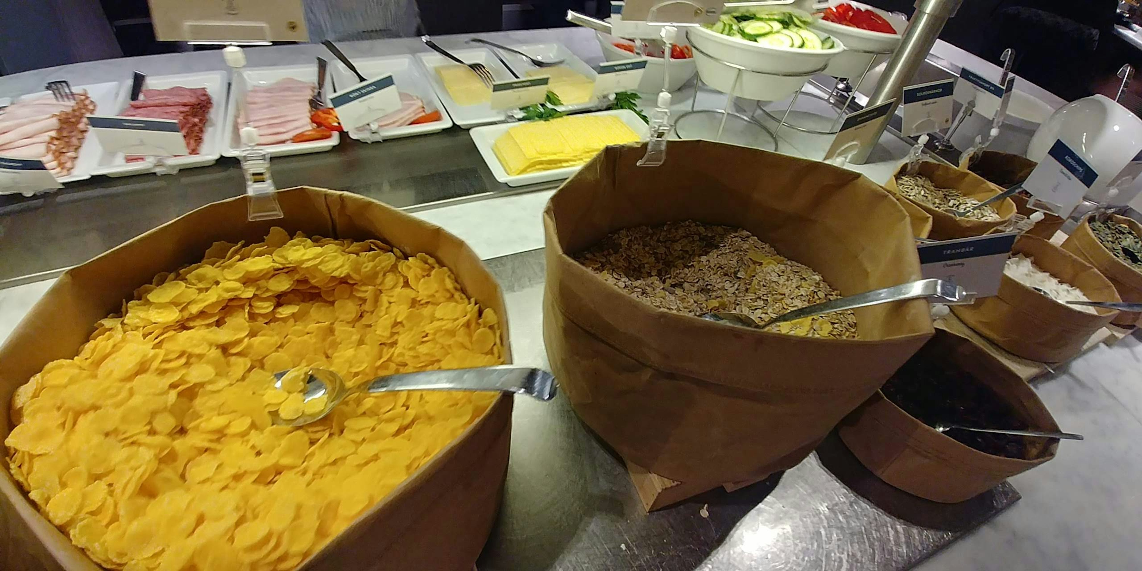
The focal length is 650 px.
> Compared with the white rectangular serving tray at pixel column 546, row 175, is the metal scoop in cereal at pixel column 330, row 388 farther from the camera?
no
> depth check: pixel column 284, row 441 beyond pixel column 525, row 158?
no
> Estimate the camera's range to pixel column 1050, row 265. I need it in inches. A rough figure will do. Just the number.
30
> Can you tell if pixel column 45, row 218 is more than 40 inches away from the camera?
no
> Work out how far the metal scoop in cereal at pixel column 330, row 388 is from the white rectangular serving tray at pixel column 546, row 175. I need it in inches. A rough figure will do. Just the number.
17
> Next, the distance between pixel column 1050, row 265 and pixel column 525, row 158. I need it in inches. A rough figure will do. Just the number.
25
